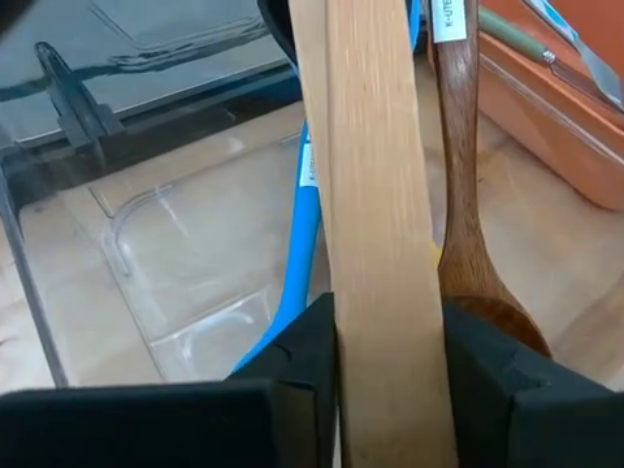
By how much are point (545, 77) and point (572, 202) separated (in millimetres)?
70

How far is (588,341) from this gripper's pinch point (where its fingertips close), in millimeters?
130

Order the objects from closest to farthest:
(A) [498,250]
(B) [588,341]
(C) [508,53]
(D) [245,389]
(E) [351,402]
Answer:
(D) [245,389], (E) [351,402], (B) [588,341], (A) [498,250], (C) [508,53]

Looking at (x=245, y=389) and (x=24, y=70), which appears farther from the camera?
(x=24, y=70)

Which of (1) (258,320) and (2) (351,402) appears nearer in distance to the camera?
(2) (351,402)

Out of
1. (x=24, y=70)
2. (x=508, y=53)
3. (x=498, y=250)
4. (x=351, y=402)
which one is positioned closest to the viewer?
(x=351, y=402)

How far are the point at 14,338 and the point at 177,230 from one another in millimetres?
75

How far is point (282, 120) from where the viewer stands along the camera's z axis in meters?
0.248

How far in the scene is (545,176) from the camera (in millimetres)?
233

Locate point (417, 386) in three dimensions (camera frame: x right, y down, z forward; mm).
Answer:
(20, 29, 77)

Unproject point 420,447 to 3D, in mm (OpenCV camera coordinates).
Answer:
(20, 39, 75)

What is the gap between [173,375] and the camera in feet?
0.548

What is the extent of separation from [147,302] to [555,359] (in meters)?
0.162

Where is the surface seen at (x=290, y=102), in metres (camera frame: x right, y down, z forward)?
(-0.012, -0.079, 0.256)

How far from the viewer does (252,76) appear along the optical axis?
255 mm

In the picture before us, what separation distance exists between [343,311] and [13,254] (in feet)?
0.581

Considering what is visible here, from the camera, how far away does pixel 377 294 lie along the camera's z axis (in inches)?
3.25

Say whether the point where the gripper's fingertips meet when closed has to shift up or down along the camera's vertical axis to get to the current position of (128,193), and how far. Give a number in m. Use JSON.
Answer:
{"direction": "up", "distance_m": 0.040}

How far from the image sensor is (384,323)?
3.18 inches

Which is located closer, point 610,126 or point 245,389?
point 245,389

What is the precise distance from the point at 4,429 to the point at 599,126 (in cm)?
24.9

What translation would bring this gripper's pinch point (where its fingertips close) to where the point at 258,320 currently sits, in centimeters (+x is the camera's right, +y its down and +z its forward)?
(-4.2, 1.6, 7.2)

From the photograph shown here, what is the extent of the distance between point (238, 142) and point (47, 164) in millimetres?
94

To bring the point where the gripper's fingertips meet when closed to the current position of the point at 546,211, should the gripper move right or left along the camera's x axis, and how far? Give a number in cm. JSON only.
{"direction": "right", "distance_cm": 10.8}

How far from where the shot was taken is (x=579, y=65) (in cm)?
24.1

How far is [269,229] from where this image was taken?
20.6 cm

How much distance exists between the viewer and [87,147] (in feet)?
0.741
